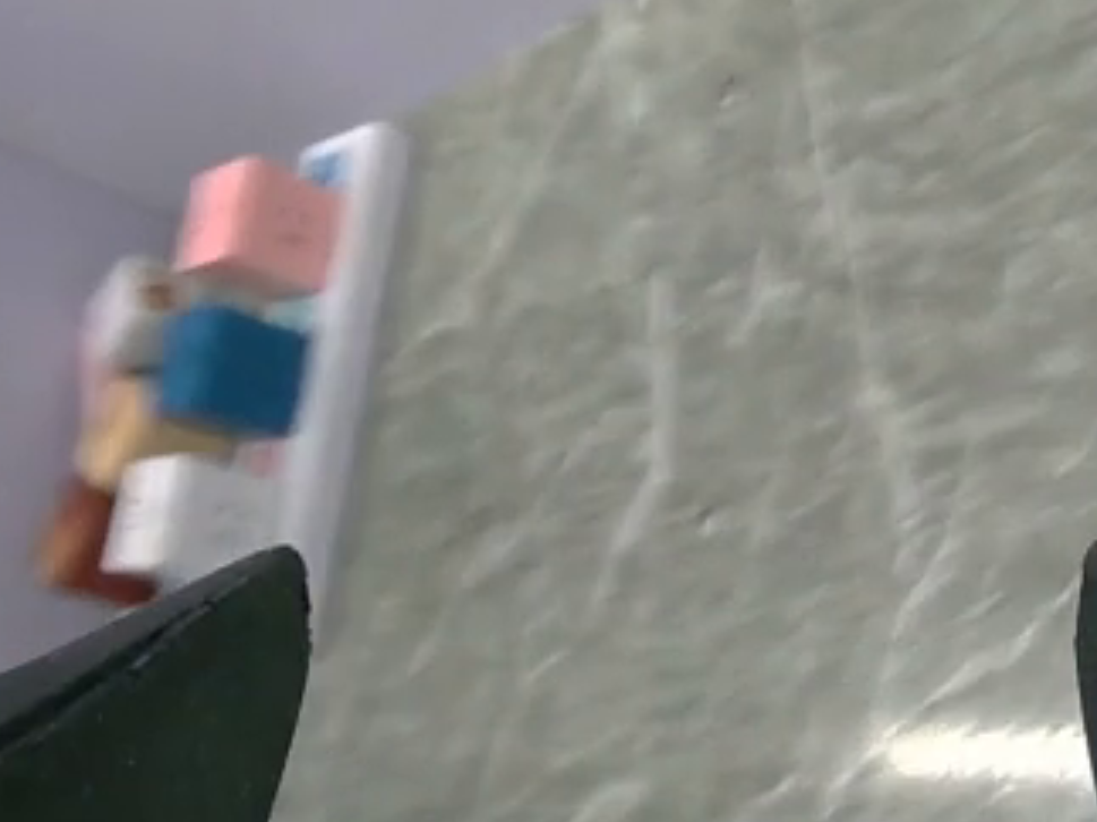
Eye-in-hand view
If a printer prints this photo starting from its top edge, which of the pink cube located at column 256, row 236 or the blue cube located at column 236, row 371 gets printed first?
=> the pink cube
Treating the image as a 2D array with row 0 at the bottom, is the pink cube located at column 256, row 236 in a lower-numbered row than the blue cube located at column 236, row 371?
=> no
